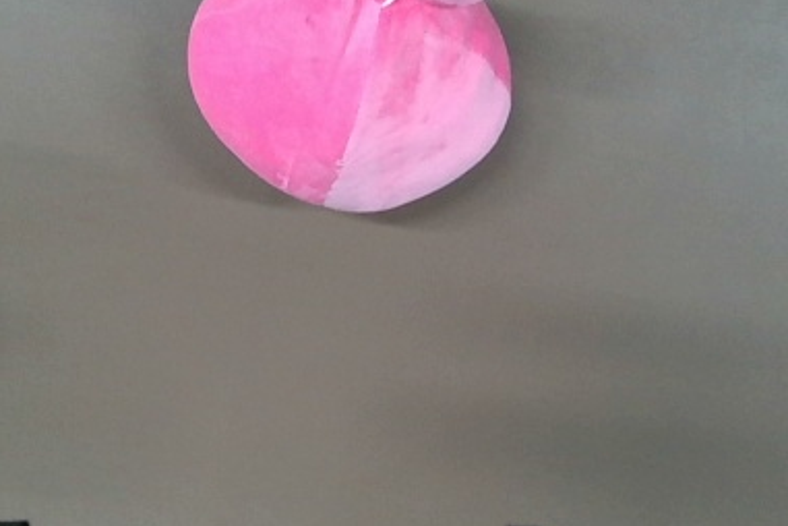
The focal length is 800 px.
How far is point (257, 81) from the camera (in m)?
0.417
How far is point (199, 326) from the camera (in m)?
0.570
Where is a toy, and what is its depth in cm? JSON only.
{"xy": [350, 54], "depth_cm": 38.6}
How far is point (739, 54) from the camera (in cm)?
52.0
